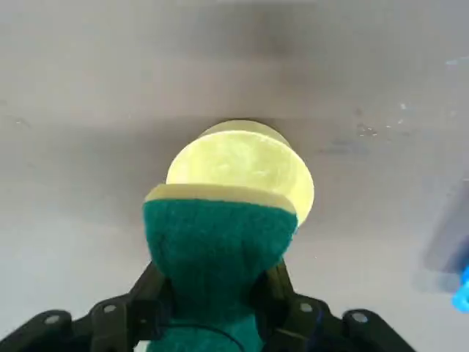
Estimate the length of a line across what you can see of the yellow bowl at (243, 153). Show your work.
Physical size ≈ 9.7 cm
Opposite edges: (187, 145), (313, 184)
Apparent size = √((313 - 187)² + (184 - 145)²) = 132 px
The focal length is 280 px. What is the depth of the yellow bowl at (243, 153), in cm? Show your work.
Distance from the camera = focal length · physical size / apparent size = 280 · 9.7 / 132 = 20.6 cm
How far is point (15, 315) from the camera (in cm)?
47.0
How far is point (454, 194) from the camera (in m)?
0.265
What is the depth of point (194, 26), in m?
0.197
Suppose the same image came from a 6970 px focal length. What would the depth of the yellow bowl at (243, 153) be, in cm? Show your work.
Distance from the camera = focal length · physical size / apparent size = 6970 · 9.7 / 132 = 512.2 cm
